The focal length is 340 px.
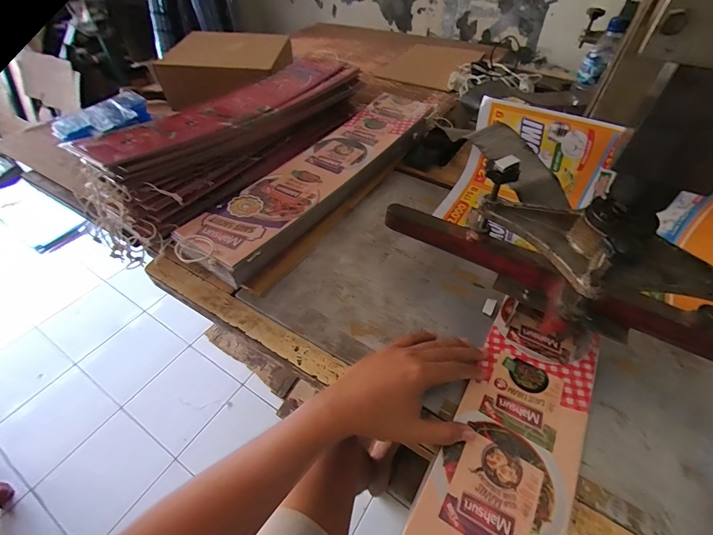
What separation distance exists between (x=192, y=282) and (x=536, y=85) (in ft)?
3.16

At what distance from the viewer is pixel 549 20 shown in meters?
1.36

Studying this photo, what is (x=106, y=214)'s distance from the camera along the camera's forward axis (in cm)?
52.9

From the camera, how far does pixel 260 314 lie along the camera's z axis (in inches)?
17.72

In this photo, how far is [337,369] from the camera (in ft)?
1.34

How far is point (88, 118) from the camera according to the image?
0.74 metres

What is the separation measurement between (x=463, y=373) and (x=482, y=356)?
0.04m

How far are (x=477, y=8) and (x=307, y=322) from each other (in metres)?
1.68

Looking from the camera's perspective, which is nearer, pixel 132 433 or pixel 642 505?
pixel 642 505

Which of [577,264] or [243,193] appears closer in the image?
[577,264]

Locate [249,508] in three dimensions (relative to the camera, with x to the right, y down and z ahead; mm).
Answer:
(-105, 236, 332)

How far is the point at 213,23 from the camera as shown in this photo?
187.8 centimetres

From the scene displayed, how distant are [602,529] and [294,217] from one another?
49.2 centimetres

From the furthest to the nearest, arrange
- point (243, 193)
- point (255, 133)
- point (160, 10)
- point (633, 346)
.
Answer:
point (160, 10)
point (255, 133)
point (243, 193)
point (633, 346)

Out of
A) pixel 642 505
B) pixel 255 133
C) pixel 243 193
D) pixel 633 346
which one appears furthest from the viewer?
pixel 255 133

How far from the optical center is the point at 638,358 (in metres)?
0.41

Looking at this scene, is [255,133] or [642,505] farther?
[255,133]

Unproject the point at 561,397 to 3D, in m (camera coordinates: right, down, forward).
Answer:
(0.231, 0.146, 0.377)

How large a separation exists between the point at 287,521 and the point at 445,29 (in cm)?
188.5

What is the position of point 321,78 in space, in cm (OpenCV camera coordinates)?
(-7.5, -40.5, 73.1)

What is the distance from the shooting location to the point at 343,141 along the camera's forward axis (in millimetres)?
666

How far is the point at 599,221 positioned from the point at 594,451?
9.18 inches

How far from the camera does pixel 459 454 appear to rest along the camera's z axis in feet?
1.11
